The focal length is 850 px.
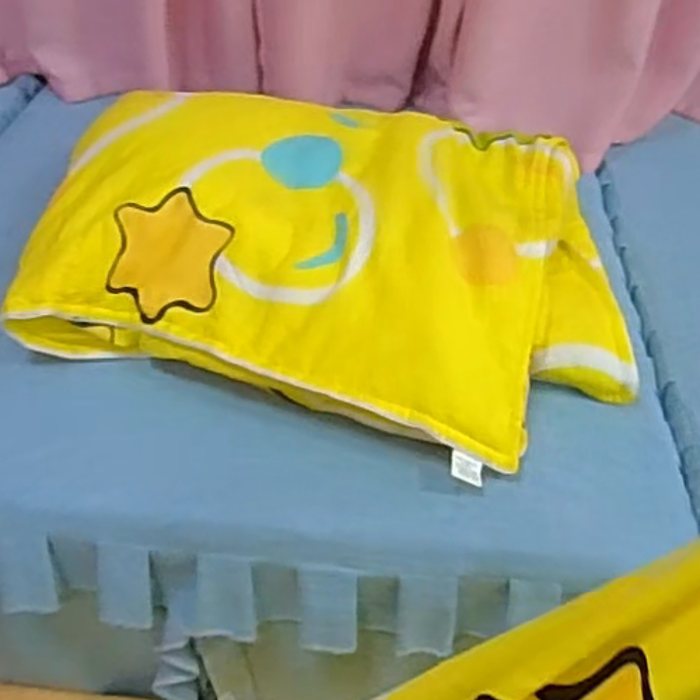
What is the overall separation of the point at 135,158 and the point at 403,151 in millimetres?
349

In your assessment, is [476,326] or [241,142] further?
[241,142]

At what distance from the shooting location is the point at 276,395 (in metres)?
0.991

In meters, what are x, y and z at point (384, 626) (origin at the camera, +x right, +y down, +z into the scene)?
(0.038, 0.303, 0.967)

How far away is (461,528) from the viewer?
0.911 meters

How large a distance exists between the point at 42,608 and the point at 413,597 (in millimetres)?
407

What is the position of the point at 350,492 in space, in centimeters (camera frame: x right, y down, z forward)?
(0.1, 14.9, 91.8)

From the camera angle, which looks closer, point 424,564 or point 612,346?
point 424,564

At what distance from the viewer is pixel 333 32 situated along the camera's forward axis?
4.900 ft

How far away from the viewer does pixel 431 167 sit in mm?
1104

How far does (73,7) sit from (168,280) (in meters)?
0.837

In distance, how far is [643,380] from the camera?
106.6cm

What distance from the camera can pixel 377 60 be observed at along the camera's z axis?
154.7 centimetres

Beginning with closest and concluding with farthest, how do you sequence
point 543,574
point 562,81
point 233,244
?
point 543,574 < point 233,244 < point 562,81

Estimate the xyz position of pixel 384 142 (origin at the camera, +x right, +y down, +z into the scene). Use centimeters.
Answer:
(4.7, -28.6, 115.0)

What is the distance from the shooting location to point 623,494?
94.3 cm

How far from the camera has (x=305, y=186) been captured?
1090mm

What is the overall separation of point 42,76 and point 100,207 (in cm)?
80.5

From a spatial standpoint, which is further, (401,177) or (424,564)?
(401,177)

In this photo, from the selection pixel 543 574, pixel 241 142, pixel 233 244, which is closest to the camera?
pixel 543 574

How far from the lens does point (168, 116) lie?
3.684ft

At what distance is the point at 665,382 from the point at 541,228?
9.85 inches

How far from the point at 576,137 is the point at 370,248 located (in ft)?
2.161
